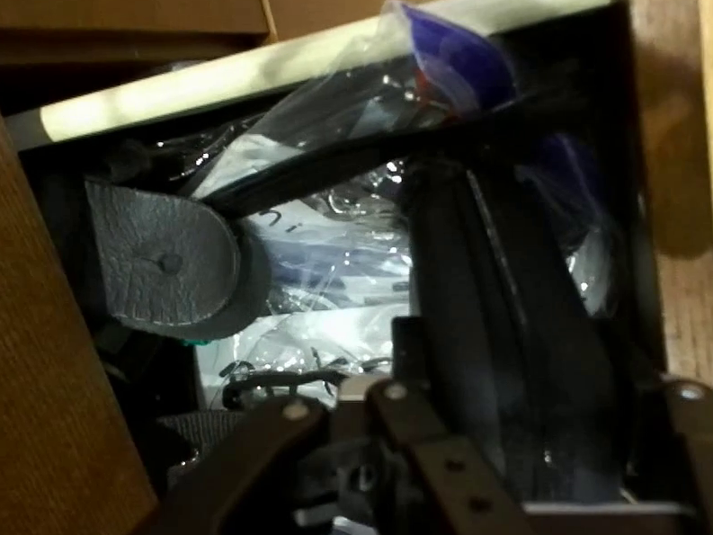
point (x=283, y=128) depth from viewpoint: 23.4 centimetres.
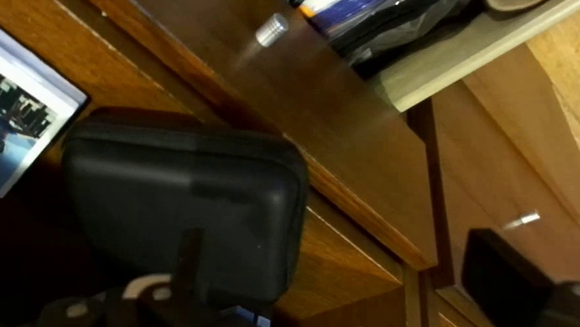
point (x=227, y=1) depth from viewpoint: 28.8 centimetres.
